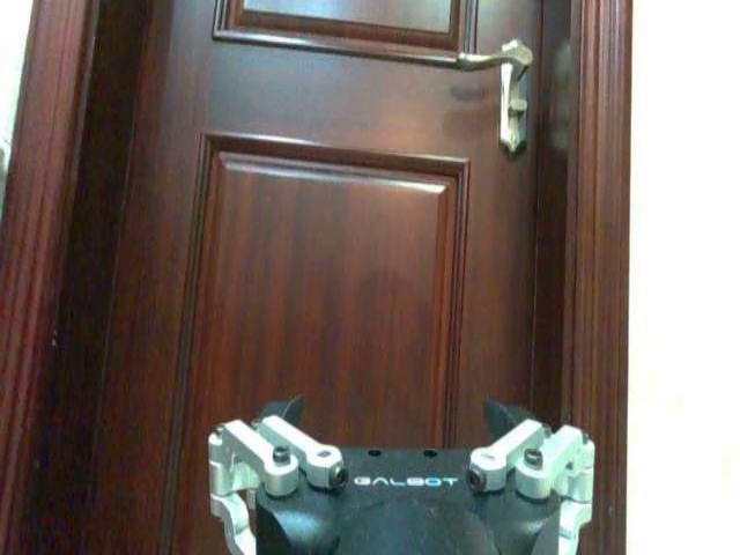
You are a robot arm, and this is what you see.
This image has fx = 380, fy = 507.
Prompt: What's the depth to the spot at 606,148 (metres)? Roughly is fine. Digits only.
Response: 0.50

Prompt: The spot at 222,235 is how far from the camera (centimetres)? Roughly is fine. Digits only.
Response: 61

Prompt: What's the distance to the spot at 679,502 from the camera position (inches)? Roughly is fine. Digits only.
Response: 19

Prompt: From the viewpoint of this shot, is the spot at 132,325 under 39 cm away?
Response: No.

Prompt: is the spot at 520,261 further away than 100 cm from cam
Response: No.

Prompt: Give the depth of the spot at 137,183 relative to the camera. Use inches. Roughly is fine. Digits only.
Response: 24

